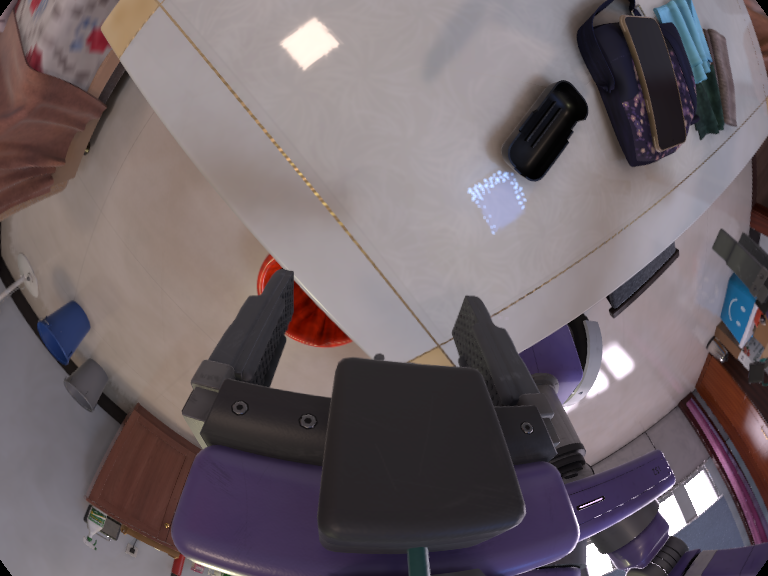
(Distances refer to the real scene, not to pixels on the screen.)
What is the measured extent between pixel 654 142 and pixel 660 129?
0.065 feet

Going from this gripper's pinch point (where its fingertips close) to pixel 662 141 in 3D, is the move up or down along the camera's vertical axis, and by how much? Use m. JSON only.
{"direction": "up", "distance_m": 0.181}

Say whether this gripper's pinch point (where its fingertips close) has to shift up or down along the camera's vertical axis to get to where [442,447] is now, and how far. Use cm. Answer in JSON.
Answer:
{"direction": "down", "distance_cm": 1.6}

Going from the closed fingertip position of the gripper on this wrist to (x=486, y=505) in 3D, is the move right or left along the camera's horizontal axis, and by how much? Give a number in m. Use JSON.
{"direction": "right", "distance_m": 0.018}

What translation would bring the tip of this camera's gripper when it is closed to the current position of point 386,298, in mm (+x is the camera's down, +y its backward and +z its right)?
(4, -181, 6)

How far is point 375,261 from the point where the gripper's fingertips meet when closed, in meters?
0.161

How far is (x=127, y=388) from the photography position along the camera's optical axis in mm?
1201

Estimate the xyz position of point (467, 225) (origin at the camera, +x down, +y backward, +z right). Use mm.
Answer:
(-68, -295, 91)

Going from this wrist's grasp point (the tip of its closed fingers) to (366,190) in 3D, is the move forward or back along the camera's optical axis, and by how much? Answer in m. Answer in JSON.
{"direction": "forward", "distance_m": 0.117}

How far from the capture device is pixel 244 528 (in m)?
0.035

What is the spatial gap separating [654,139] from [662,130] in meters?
0.020

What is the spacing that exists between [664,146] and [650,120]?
0.038m

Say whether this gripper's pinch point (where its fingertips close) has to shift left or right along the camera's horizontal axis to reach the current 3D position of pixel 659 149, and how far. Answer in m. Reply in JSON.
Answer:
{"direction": "right", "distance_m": 0.325}

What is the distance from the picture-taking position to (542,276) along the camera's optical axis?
328 millimetres

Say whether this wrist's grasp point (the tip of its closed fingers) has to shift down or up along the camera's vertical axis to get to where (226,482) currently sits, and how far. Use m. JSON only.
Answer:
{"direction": "down", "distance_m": 0.031}

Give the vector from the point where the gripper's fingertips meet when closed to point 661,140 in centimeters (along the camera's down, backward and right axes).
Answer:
(-18.1, -2.5, 32.7)

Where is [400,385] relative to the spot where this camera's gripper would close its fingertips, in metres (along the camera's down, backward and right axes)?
(0.009, 0.108, 0.006)

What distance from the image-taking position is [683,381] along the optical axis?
1429 mm

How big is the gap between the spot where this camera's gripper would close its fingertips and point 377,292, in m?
0.177

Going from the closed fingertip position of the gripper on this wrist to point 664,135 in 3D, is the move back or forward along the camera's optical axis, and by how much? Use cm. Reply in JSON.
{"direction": "forward", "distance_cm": 2.1}
